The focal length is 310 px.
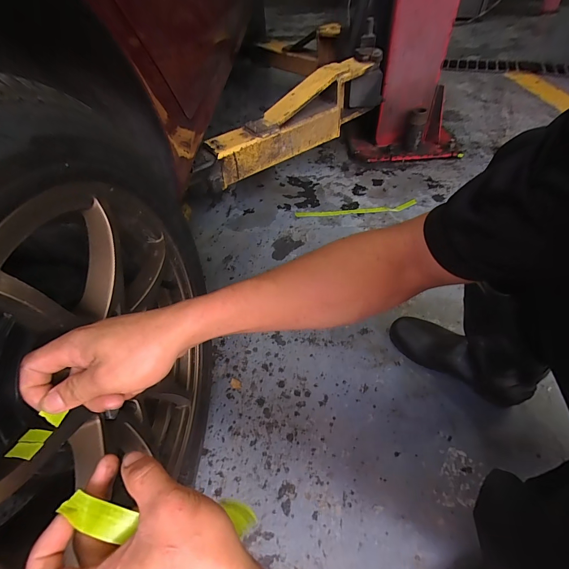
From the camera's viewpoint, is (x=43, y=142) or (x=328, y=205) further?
(x=328, y=205)

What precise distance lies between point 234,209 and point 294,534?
84.7 cm

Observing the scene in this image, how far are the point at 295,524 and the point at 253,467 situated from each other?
10.9 centimetres

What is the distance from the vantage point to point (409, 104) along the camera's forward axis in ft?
3.446

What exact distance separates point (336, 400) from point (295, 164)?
2.768 ft

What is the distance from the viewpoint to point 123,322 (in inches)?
10.09

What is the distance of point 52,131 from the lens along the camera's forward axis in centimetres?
25.9

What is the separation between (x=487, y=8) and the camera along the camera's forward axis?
194.5 cm

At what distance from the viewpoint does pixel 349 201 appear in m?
1.012

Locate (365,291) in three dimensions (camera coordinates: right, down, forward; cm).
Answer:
(7.8, 0.7, 30.1)

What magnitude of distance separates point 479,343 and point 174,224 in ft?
1.764

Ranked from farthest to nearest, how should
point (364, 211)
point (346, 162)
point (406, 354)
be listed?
point (346, 162) → point (364, 211) → point (406, 354)

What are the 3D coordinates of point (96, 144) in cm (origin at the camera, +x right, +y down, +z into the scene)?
(-19.0, -14.2, 31.6)

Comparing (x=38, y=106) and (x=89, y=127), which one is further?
(x=89, y=127)

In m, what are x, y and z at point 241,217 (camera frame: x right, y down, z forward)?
(-0.137, -0.214, 0.999)

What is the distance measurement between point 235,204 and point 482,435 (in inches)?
34.66

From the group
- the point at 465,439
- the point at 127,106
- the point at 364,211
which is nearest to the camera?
the point at 127,106

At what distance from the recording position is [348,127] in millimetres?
1082

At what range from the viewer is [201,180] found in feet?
2.688

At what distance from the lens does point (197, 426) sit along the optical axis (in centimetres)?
54.7

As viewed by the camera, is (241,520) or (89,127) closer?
(241,520)

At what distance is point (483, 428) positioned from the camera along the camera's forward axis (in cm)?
57.3

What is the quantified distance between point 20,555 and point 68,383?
0.773 ft
